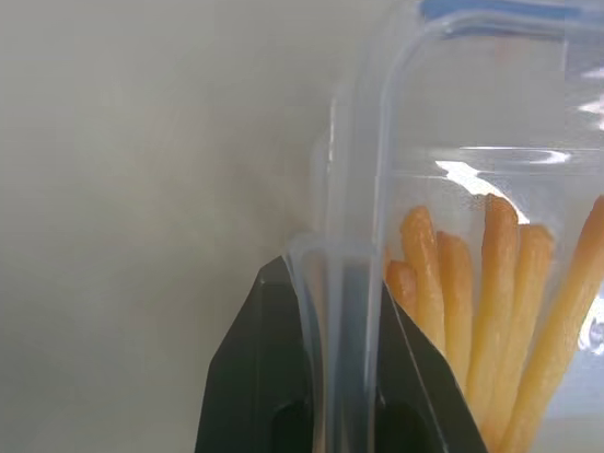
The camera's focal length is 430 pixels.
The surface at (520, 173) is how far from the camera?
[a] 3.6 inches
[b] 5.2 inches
b
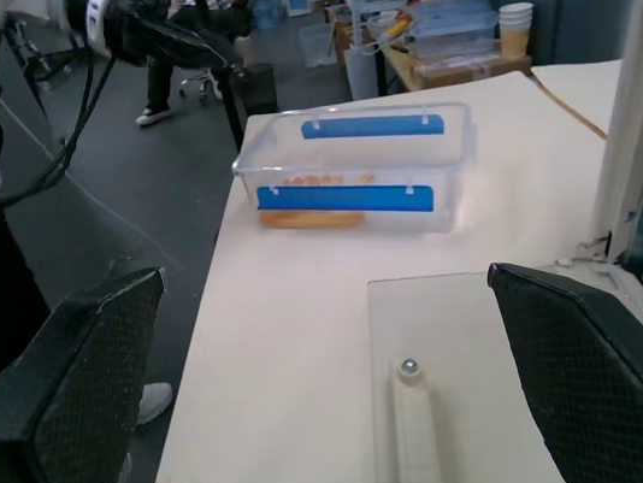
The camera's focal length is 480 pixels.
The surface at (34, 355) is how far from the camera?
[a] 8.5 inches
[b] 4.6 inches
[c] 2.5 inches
c
